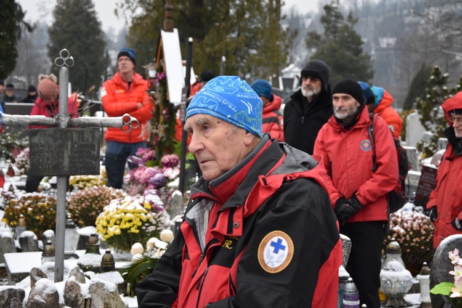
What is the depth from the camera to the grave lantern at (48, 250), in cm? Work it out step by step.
Opposite edges: (48, 240), (47, 261)
Real size across the line of sight ≈ 18.6 cm
Size in pixels = √((48 − 47)² + (261 − 240)²) = 21 px
Focal length ≈ 660 px
Depth = focal length × real size ÷ size in pixels = 660 × 18.6 ÷ 21 = 584.6 cm
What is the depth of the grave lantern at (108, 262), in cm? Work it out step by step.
Opposite edges: (107, 249), (107, 271)
Real size across the line of sight ≈ 18.4 cm
Size in pixels = 271 − 249 = 22 px
Depth = focal length × real size ÷ size in pixels = 660 × 18.4 ÷ 22 = 552.0 cm
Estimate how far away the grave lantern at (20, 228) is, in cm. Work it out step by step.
Opposite edges: (24, 217), (16, 238)
Real size across the line of sight ≈ 25.8 cm
Size in pixels = √((24 − 16)² + (238 − 217)²) = 22 px
Depth = focal length × real size ÷ size in pixels = 660 × 25.8 ÷ 22 = 774.0 cm
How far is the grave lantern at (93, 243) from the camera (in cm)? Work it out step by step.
Opposite edges: (93, 233), (93, 253)
Real size across the line of sight ≈ 17.9 cm
Size in pixels = 253 − 233 = 20 px
Depth = focal length × real size ÷ size in pixels = 660 × 17.9 ÷ 20 = 590.7 cm
